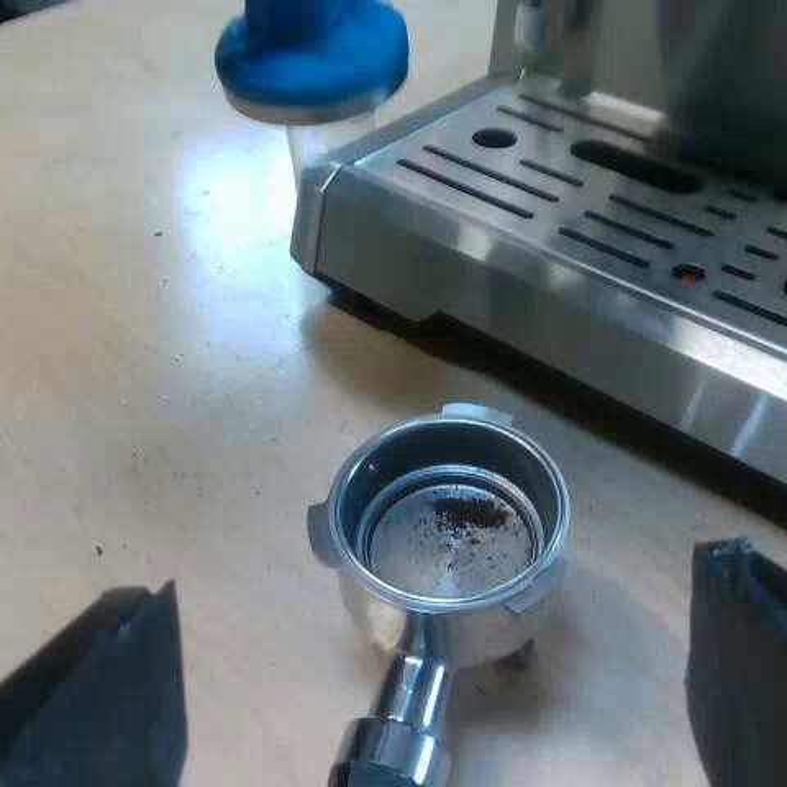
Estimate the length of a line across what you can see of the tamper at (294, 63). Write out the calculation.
Real size: about 5.0 cm
Edges: (215, 63), (407, 63)
Size in pixels = 407 - 215 = 192 px
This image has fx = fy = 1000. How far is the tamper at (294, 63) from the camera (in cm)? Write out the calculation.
Depth = focal length * real size / size in pixels = 1000 * 5.0 / 192 = 26.0 cm
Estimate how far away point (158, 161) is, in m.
0.523
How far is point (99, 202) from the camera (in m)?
0.492
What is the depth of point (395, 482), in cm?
27.1
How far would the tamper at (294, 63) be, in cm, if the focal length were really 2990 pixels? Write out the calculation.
Depth = focal length * real size / size in pixels = 2990 * 5.0 / 192 = 77.9 cm
